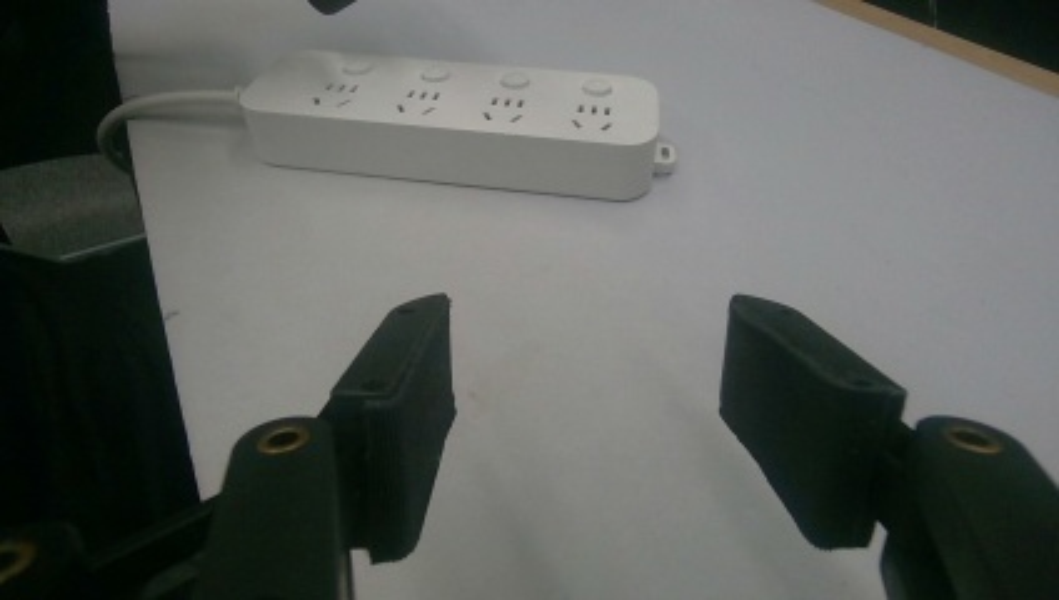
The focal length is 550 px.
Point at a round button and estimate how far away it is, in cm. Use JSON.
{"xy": [598, 88], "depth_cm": 27.1}
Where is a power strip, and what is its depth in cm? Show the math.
Pixel: (530, 131)
Endpoints: (240, 103), (658, 141)
Size in the image = √((658 − 240)² + (141 − 103)²) = 420 px
Actual size ≈ 19.8 cm
Depth = focal length × actual size ÷ size in the image = 550 × 19.8 ÷ 420 = 25.9 cm
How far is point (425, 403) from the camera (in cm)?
8.0
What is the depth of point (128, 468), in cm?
16.9
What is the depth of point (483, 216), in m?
0.251
